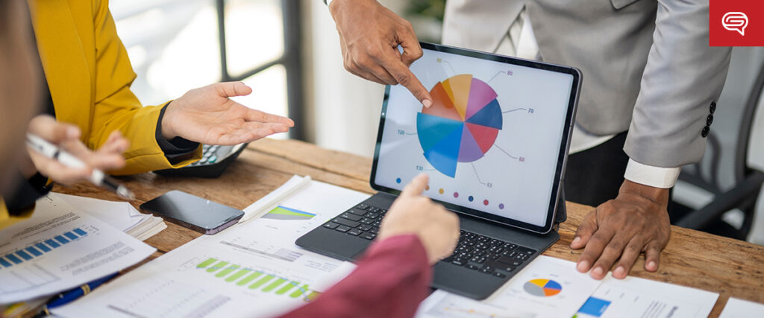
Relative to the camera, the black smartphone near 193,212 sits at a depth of 117 centimeters.
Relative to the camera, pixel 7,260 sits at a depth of 101 centimeters.
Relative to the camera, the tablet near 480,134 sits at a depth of 113 centimeters.
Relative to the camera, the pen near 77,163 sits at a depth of 88 centimeters.
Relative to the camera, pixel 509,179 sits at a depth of 112 centimeters.
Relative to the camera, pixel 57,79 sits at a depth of 117 centimeters.
